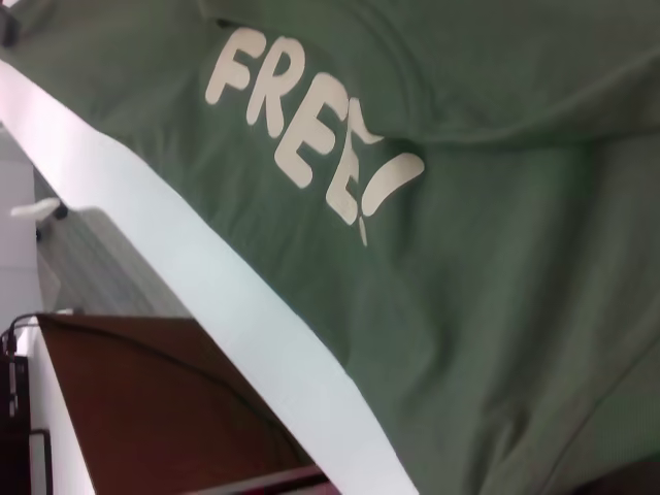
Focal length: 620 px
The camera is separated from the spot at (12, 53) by 61.8 centimeters.
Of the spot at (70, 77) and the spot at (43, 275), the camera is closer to the spot at (70, 77).
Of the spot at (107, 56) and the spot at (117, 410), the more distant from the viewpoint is the spot at (117, 410).
